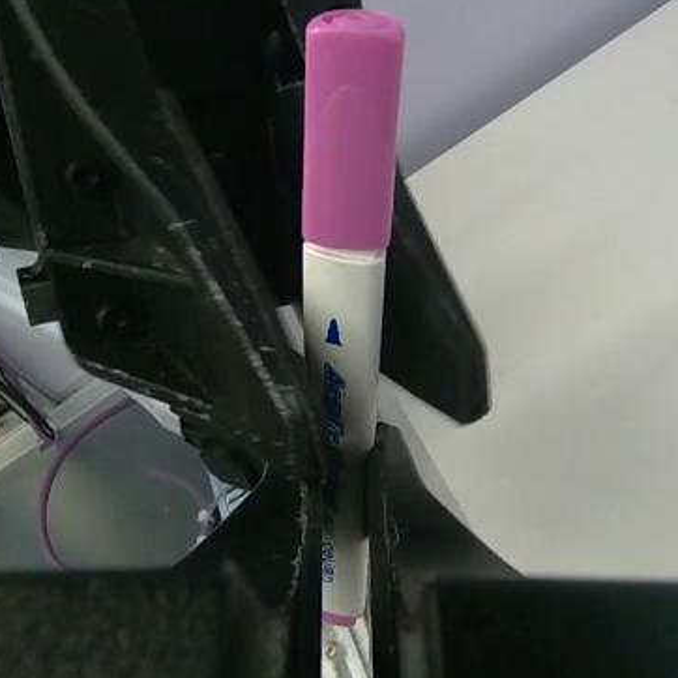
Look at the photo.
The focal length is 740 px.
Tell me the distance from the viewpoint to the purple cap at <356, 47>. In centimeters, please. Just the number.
8.9
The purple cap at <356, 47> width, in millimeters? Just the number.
12
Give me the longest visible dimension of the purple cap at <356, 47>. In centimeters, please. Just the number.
3.1
